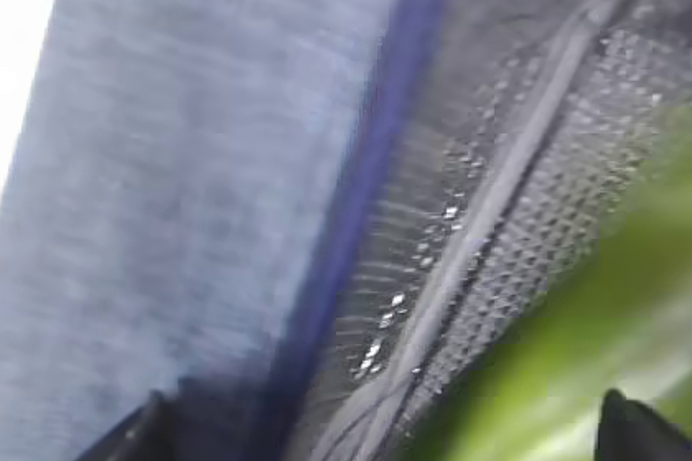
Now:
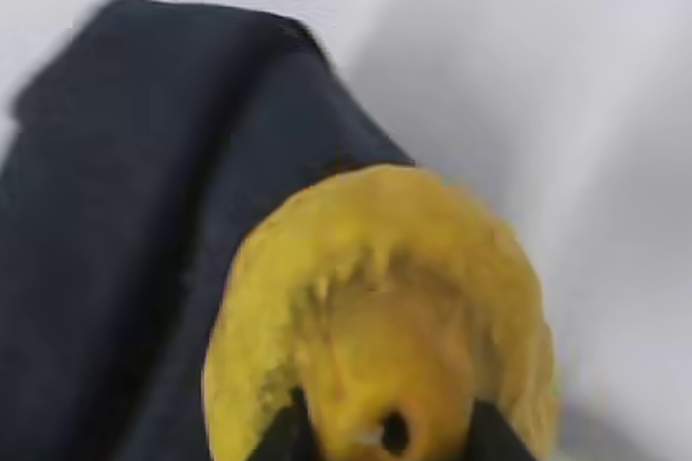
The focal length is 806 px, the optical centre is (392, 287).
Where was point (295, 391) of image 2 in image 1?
moved
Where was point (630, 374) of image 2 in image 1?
out of view
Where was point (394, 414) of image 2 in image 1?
moved
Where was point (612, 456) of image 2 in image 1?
out of view
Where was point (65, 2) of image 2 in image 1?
out of view
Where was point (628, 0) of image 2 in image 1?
out of view
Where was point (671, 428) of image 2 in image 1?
out of view
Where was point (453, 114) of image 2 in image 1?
out of view
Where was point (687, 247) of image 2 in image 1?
out of view
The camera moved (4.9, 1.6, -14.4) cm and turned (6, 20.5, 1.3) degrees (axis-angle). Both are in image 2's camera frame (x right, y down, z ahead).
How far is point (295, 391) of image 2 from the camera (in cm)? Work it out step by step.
Match in image 1: it moved, so can't triangulate
Estimated depth ≈ 12.0 cm
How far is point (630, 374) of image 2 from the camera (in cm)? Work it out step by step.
Match in image 1: out of view, so can't triangulate
Estimated depth ≈ 36.0 cm
